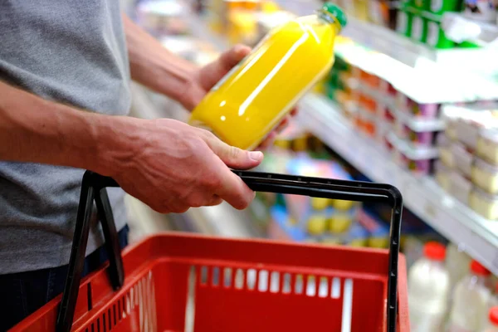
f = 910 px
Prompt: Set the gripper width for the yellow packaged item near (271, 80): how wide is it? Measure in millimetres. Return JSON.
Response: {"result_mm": 79}

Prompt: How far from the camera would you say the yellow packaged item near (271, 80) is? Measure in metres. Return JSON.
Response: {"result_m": 1.084}

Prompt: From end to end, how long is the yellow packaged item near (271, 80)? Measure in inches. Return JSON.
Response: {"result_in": 8.3}

